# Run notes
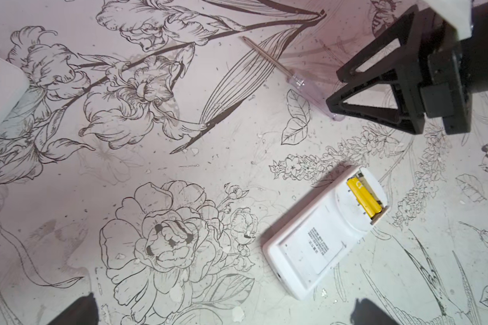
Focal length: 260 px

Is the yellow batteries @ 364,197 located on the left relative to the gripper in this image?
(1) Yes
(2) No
(2) No
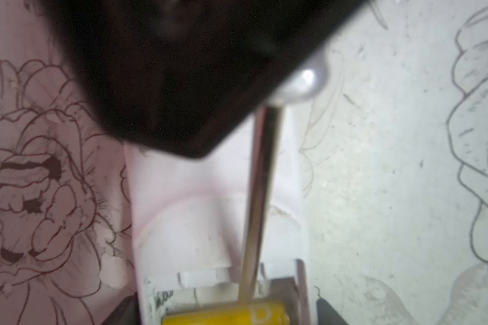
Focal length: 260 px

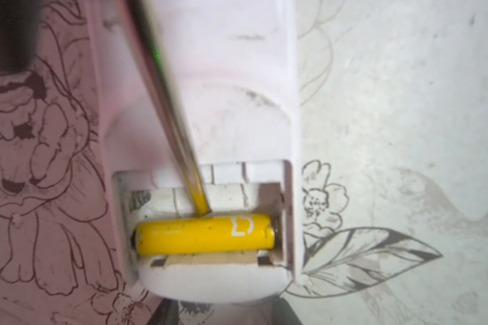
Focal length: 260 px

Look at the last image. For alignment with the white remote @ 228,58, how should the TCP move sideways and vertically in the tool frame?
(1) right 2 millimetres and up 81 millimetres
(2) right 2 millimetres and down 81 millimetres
(1) right 2 millimetres and up 81 millimetres
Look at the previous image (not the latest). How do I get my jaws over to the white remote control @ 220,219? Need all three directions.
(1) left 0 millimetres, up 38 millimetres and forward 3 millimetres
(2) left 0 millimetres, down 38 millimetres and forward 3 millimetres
(1) left 0 millimetres, up 38 millimetres and forward 3 millimetres
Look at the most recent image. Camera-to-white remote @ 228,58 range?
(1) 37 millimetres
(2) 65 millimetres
(2) 65 millimetres
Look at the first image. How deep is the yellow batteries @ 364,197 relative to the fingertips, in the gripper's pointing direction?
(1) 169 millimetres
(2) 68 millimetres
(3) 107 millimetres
(1) 169 millimetres
